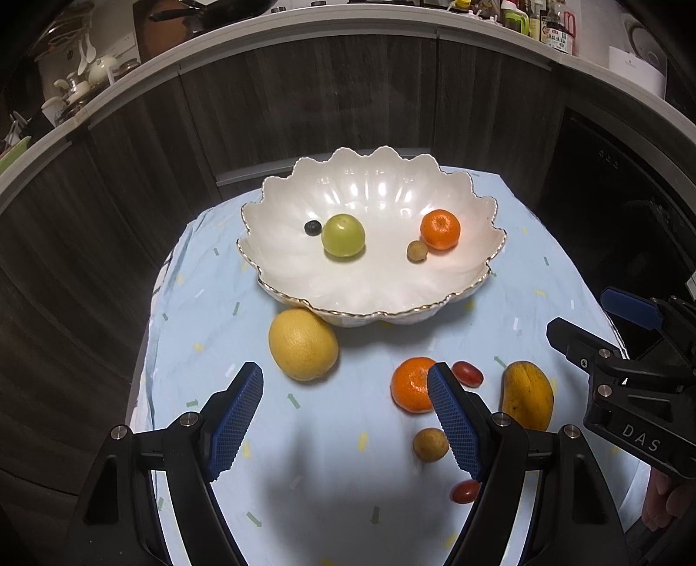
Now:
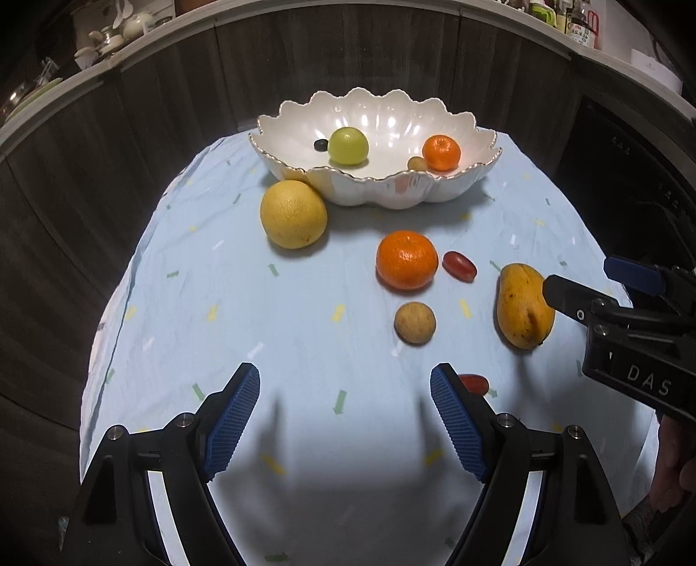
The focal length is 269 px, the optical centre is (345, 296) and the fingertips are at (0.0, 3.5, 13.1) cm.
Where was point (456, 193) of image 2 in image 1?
[462, 297]
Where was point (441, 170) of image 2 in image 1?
[441, 250]
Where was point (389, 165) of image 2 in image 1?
[387, 250]
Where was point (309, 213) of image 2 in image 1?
[322, 354]
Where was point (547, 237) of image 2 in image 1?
[547, 309]
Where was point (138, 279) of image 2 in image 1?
[157, 405]
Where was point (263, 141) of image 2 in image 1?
[252, 240]
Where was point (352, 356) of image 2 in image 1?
[380, 479]
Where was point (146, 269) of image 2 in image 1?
[162, 395]
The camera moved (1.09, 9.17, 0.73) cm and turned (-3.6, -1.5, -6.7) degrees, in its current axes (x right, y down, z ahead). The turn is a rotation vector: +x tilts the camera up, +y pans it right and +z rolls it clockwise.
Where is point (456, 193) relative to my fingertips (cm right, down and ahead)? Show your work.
Same point in image 1: (462, 297)
Lens distortion: too large to triangulate
Estimated depth ≈ 21.6 cm
Right of the camera ≈ 10.1 cm
Down from the camera ≈ -9.4 cm
Offset = (right, down, depth) − fingertips = (10.1, -9.4, 21.6) − (0.0, 3.5, 13.1) = (10.1, -12.9, 8.5) cm
Between the fingers? no
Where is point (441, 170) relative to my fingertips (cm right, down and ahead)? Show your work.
Same point in image 1: (441, 250)
Lens distortion: too large to triangulate
Estimated depth ≈ 27.7 cm
Right of the camera ≈ 11.3 cm
Down from the camera ≈ -14.9 cm
Offset = (right, down, depth) − fingertips = (11.3, -14.9, 27.7) − (0.0, 3.5, 13.1) = (11.3, -18.4, 14.6) cm
Between the fingers? no
